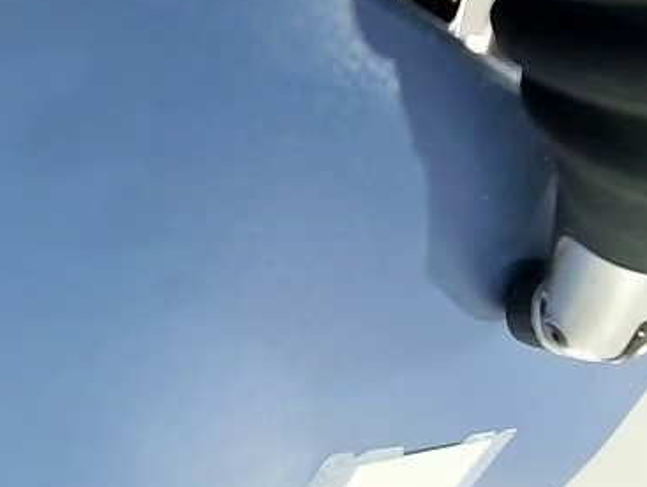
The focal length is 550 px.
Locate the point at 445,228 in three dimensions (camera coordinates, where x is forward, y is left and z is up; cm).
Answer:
(10.7, -2.4, 0.3)

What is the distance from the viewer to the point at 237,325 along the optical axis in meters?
0.10

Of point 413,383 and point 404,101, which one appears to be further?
point 413,383

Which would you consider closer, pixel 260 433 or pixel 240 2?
pixel 240 2

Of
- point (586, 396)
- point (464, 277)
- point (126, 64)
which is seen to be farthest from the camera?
point (586, 396)

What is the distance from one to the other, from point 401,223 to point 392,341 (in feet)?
0.10

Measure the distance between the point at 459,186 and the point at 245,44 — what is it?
0.150ft

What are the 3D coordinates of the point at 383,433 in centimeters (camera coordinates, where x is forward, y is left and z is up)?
(13.8, -1.5, -4.8)

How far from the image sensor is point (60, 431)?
99 mm

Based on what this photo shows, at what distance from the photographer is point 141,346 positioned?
0.10 meters

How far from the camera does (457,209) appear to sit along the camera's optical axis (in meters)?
0.10

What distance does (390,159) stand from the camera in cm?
9.4

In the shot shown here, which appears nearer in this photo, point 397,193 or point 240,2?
point 240,2

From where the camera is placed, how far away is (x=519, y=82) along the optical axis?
9.0 centimetres

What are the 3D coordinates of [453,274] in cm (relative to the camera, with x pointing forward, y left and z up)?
(11.5, -2.8, -0.7)

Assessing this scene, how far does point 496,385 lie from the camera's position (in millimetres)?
146

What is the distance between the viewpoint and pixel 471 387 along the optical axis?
0.465 feet

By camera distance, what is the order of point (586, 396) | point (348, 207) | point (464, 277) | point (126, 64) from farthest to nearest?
point (586, 396)
point (464, 277)
point (348, 207)
point (126, 64)

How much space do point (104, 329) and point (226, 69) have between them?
0.148 ft

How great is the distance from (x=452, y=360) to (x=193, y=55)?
91 millimetres

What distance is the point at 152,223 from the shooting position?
8.6 cm

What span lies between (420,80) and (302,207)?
28mm

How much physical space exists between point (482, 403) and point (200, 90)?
112 millimetres
